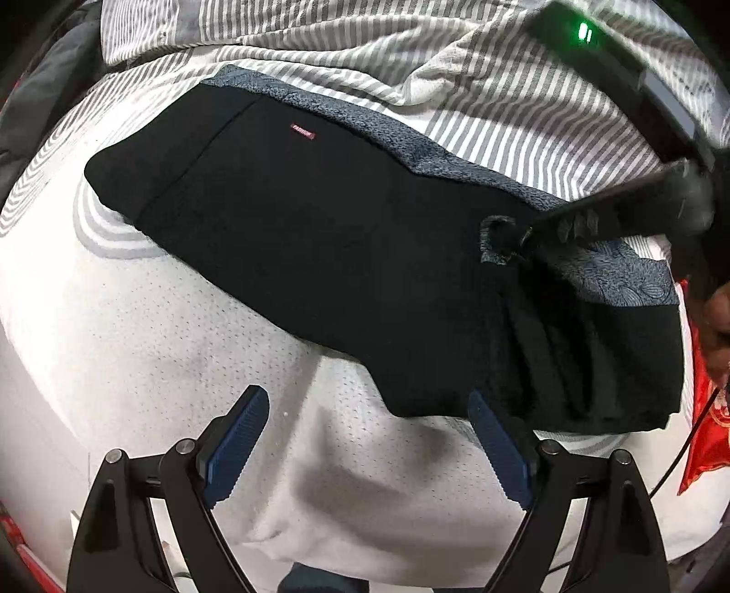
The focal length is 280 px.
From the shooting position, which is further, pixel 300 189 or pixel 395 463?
pixel 300 189

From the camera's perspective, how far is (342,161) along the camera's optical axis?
189 mm

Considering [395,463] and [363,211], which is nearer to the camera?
[395,463]

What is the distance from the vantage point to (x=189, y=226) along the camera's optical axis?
0.483 feet

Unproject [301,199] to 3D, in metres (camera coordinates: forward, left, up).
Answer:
(0.170, 0.042, 0.072)

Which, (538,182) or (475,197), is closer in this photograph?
(475,197)

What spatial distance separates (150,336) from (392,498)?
180 millimetres

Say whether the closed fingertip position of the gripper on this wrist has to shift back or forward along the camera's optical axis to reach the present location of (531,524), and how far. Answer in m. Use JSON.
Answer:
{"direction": "back", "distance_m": 0.089}

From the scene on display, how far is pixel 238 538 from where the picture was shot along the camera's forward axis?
0.385 feet

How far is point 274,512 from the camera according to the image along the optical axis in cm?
13.1

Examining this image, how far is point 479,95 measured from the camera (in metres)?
0.238

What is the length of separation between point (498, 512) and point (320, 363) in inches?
6.20

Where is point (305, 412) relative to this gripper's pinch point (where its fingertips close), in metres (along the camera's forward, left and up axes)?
(0.026, 0.036, -0.025)

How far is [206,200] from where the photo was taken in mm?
154

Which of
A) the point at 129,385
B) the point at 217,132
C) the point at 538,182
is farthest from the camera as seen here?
the point at 538,182

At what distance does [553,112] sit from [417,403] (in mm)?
349

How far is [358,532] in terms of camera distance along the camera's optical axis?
13.4cm

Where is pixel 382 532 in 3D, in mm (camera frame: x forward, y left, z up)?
(134, -9, -136)

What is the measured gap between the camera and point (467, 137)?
26.8cm

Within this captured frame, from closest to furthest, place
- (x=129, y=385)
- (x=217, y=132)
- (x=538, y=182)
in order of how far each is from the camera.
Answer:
1. (x=129, y=385)
2. (x=217, y=132)
3. (x=538, y=182)

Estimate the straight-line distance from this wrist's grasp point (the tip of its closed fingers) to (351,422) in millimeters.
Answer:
42

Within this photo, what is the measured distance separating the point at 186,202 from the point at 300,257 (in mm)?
93

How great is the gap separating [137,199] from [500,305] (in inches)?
10.62

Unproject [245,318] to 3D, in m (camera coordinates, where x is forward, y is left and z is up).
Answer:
(0.159, 0.073, -0.005)

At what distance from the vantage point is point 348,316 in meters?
0.153

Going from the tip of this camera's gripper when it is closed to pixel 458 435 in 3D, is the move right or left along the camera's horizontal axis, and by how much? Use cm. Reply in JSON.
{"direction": "right", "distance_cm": 5.6}

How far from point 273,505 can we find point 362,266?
15.5 centimetres
